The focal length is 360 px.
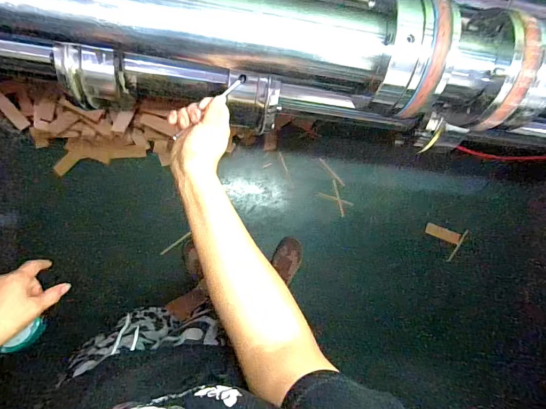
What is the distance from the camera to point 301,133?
51.66 inches

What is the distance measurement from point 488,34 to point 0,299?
645 millimetres

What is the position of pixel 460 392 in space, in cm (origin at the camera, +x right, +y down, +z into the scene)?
(101.3, 101.6, 191.8)

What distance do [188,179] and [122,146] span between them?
0.951m

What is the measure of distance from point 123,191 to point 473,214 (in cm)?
121.0

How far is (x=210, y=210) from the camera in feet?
1.351

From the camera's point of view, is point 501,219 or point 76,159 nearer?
point 501,219

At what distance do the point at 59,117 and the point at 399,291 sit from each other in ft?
5.005

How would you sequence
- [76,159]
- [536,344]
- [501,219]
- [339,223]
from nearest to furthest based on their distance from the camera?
[501,219]
[76,159]
[339,223]
[536,344]

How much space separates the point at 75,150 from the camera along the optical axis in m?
1.225

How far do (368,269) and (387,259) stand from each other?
3.58 inches

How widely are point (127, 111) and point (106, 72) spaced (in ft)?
2.701

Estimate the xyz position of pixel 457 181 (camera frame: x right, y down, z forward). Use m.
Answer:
(0.616, -0.076, 1.190)

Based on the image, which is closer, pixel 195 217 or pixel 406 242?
pixel 195 217

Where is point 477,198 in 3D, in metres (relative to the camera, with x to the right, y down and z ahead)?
(0.651, -0.018, 1.129)

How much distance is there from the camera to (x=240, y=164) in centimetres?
131.4

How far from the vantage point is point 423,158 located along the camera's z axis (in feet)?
3.960

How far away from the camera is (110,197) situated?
1299 mm

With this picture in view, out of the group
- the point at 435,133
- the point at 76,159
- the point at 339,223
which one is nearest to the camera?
the point at 435,133

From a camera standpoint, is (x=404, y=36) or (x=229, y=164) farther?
(x=229, y=164)

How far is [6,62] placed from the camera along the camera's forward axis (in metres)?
1.093

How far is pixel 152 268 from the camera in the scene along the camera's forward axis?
1320mm

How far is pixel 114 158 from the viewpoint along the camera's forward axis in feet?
4.128
